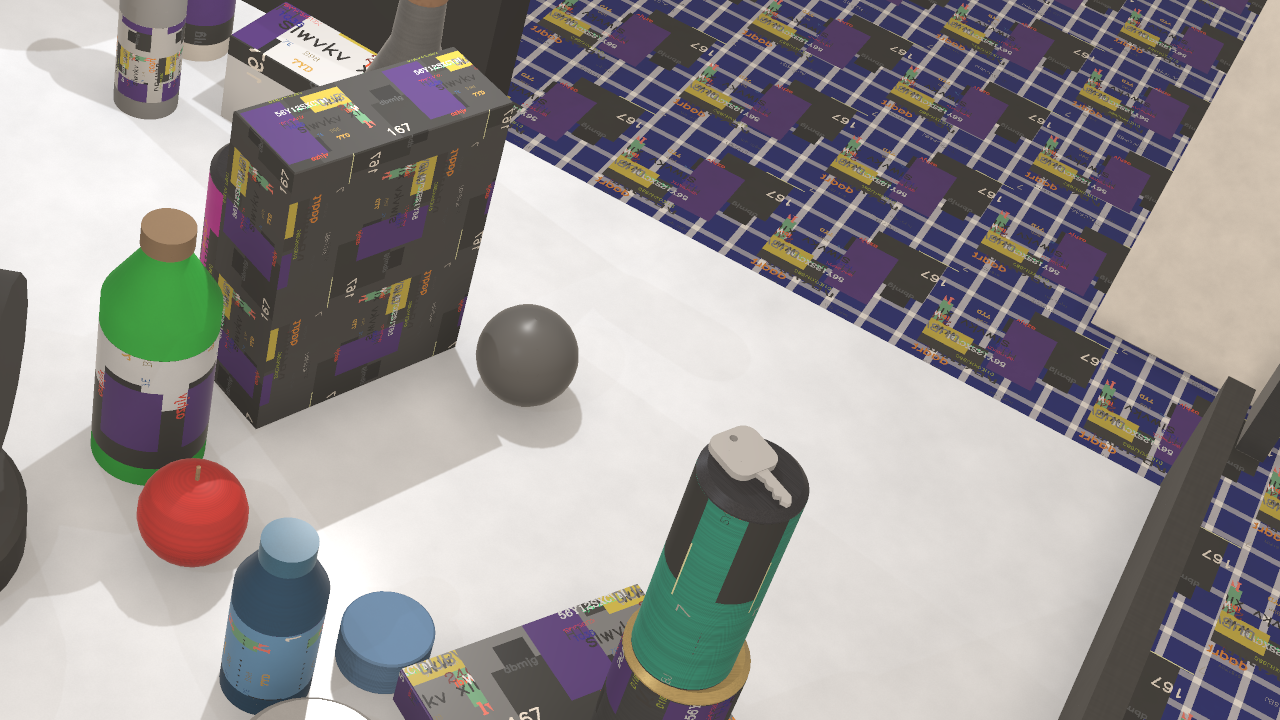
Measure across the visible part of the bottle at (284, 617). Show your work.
True size ≈ 5.0 cm
Edges: (229, 609), (323, 624)
Apparent size = √((323 − 229)² + (624 − 609)²) = 95 px
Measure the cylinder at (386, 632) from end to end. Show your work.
True size ≈ 5.8 cm
Edges: (372, 692), (396, 593)
Apparent size = √((396 − 372)² + (692 − 593)²) = 102 px
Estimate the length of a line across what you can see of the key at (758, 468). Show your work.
True size ≈ 4.6 cm
Edges: (722, 432), (791, 501)
Apparent size = √((791 − 722)² + (501 − 432)²) = 98 px
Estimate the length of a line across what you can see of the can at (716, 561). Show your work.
True size ≈ 5.2 cm
Edges: (666, 540), (769, 585)
Apparent size = √((769 − 666)² + (585 − 540)²) = 112 px
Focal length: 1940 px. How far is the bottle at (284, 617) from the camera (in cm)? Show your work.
Depth = focal length × true size / apparent size = 1940 × 5.0 / 95 = 102.1 cm
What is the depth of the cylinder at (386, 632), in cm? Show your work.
Depth = focal length × true size / apparent size = 1940 × 5.8 / 102 = 110.3 cm
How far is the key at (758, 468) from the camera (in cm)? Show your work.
Depth = focal length × true size / apparent size = 1940 × 4.6 / 98 = 91.1 cm
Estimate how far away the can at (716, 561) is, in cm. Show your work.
Depth = focal length × true size / apparent size = 1940 × 5.2 / 112 = 90.1 cm
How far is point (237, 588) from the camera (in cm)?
100.4
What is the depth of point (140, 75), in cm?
135.7
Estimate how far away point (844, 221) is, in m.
2.85
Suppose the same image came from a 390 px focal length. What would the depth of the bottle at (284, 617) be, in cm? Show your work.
Depth = focal length × true size / apparent size = 390 × 5.0 / 95 = 20.5 cm
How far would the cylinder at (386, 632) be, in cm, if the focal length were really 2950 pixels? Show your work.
Depth = focal length × true size / apparent size = 2950 × 5.8 / 102 = 167.7 cm
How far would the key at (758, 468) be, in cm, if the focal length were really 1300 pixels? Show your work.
Depth = focal length × true size / apparent size = 1300 × 4.6 / 98 = 61.0 cm
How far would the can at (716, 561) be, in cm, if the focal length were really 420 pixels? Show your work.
Depth = focal length × true size / apparent size = 420 × 5.2 / 112 = 19.5 cm
